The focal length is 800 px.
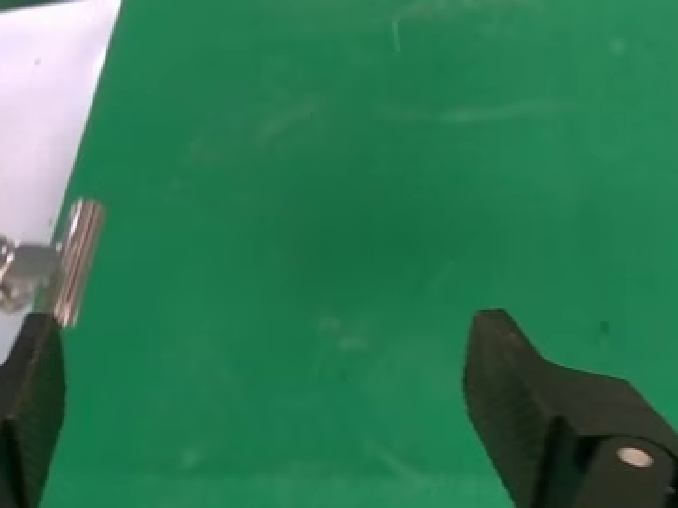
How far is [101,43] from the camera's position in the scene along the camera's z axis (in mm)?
732

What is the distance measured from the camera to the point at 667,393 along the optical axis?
0.33 meters

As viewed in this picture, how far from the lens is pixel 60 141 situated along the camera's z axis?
65.4cm

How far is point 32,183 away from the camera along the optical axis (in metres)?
0.63
